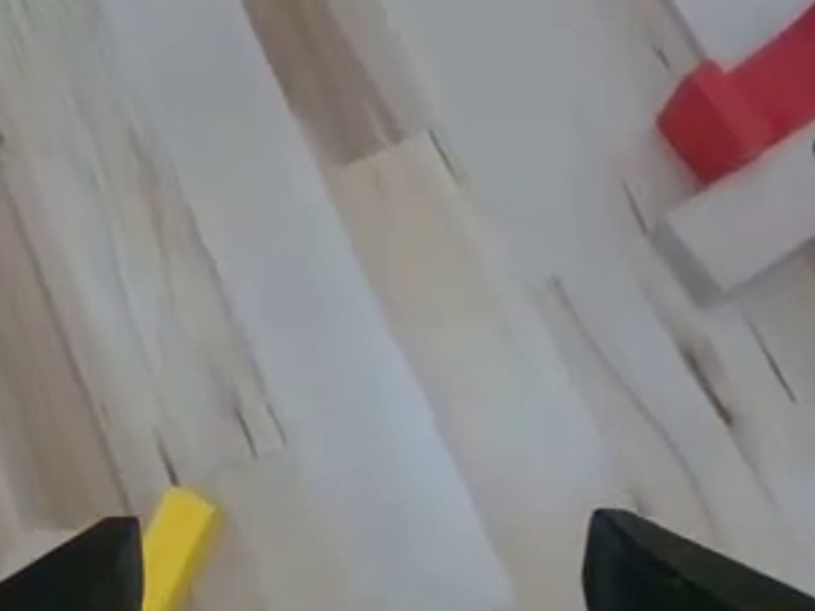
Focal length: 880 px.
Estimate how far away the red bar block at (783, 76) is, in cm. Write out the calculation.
Real size ~ 2.7 cm
Endpoints: (764, 46), (811, 119)
Size in the image = sqrt((811 - 764)**2 + (119 - 46)**2) = 87 px
Depth = focal length * real size / size in the image = 880 * 2.7 / 87 = 27.3 cm
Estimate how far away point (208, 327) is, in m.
0.282
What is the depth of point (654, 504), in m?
0.259
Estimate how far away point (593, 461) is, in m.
0.263
